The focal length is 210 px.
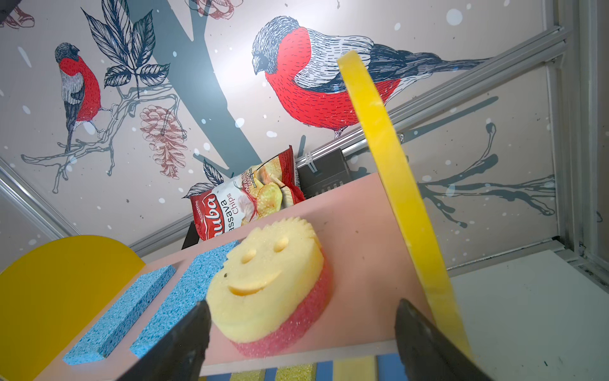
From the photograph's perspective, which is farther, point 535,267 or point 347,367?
point 535,267

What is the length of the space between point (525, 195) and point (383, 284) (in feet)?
1.83

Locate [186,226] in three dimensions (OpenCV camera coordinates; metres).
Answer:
(-0.307, 0.095, 0.559)

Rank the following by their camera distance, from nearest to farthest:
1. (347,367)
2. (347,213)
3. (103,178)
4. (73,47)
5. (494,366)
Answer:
1. (347,213)
2. (347,367)
3. (494,366)
4. (73,47)
5. (103,178)

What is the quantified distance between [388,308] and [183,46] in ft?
1.79

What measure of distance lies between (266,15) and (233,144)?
0.836ft

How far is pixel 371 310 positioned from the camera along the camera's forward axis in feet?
0.46

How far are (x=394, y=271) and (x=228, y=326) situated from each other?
120mm

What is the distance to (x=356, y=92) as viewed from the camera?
105 mm

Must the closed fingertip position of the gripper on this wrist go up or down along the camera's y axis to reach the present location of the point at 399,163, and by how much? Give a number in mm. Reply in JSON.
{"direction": "up", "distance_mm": 60}

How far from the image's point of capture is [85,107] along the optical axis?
502 mm

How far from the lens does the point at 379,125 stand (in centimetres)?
9.6

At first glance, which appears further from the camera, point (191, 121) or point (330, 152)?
point (191, 121)

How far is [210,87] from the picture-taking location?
0.47 meters

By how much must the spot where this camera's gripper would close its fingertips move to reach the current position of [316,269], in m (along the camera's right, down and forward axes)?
(0.011, 0.006, 0.061)

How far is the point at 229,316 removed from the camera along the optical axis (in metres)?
0.14

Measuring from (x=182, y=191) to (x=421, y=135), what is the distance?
60.0 cm

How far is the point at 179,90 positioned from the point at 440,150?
58.7 cm

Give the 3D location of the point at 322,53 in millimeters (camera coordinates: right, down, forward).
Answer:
(37, -244, 416)

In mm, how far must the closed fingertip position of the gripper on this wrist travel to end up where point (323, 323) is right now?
68

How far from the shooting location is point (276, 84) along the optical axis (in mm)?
449

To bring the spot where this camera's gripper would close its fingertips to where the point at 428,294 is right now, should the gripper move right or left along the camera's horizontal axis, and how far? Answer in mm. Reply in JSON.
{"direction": "right", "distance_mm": 60}

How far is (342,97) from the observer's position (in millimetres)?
443

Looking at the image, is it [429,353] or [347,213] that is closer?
[429,353]

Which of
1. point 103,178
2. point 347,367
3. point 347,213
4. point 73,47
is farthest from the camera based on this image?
point 103,178

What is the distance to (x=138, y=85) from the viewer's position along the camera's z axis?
0.48m

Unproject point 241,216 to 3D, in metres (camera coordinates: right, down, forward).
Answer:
(-0.128, 0.055, 0.440)
